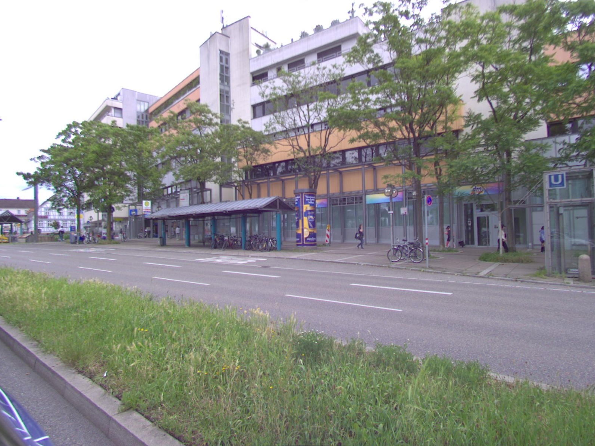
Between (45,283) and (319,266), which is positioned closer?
(45,283)

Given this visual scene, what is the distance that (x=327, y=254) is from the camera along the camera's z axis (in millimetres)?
22985

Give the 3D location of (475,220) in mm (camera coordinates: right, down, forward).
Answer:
(13102, -167, 26925)

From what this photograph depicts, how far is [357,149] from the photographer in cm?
3294

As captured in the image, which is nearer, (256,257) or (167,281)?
(167,281)

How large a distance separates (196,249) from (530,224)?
24.9 meters

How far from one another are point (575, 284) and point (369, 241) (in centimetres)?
2133

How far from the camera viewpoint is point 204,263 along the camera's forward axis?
20.2 metres

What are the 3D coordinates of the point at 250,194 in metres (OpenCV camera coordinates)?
(-4.11, -2.42, 33.06)

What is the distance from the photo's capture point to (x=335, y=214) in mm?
34083

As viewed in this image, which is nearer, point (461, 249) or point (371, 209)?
point (461, 249)

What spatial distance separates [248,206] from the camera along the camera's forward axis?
25755mm

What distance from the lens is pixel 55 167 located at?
137 ft

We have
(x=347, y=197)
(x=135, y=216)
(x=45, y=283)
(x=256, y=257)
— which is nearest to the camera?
(x=45, y=283)

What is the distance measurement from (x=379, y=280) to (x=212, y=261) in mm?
11794

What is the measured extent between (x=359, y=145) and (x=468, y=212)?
10.6 metres

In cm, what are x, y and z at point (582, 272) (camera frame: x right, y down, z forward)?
(1059, 179, 1355)

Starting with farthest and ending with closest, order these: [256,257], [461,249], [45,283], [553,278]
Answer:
[461,249]
[256,257]
[553,278]
[45,283]

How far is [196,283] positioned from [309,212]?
574 inches

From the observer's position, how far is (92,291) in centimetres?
662

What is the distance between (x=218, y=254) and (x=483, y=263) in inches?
637

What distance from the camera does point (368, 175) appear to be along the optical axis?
1263 inches

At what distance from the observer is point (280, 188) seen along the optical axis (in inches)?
1488
